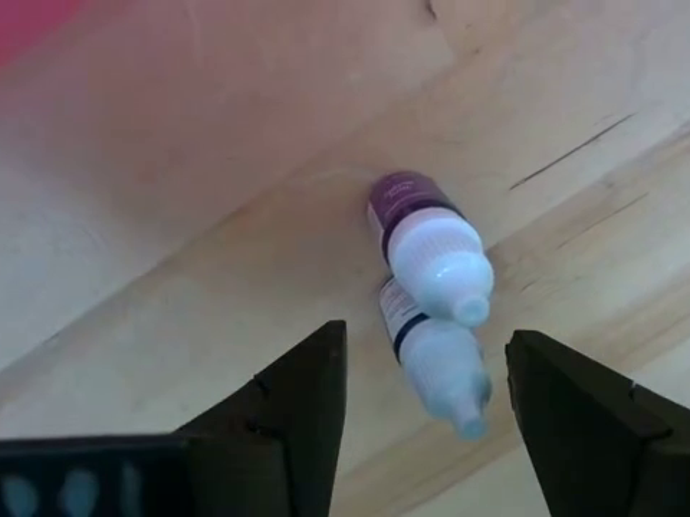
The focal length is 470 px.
### How far away does the spot at [296, 45] sit from the point where this was shot?
The scene depth at the spot at [296, 45] is 9.8 cm.

### Is the spot at [26, 372] farther from the camera than the spot at [42, 132], or is it the other way around?
For the spot at [26, 372] versus the spot at [42, 132], the deeper object is the spot at [26, 372].

### I need to know which is nearer the camera, the spot at [498, 425] or the spot at [521, 236].
In this photo, of the spot at [498, 425] and the spot at [521, 236], the one closer to the camera is the spot at [521, 236].

